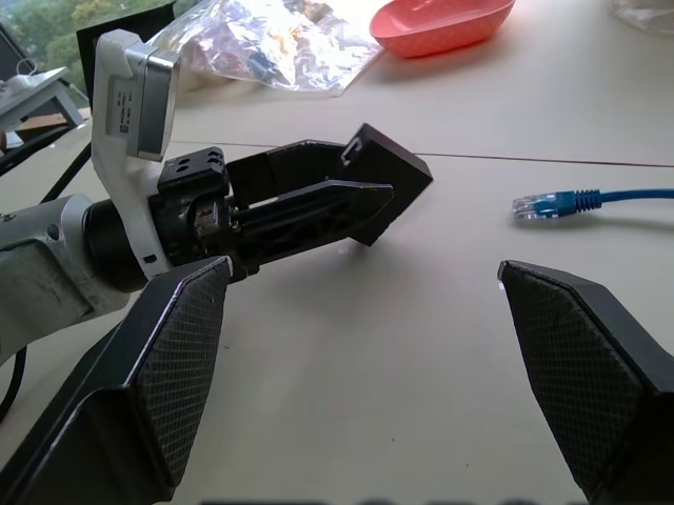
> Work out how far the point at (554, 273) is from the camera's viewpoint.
Looks like 0.087 m.
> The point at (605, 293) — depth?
The camera is 0.075 m from the point at (605, 293).
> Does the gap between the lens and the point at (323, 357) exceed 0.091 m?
Yes.
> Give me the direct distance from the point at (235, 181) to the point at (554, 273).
My estimate is 0.164 m.
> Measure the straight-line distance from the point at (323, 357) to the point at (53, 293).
About 0.118 m apart.
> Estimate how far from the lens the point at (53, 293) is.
Approximately 0.170 m.
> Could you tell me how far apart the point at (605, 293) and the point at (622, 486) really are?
The distance is about 0.031 m.
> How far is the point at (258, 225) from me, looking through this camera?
Estimated at 0.175 m.
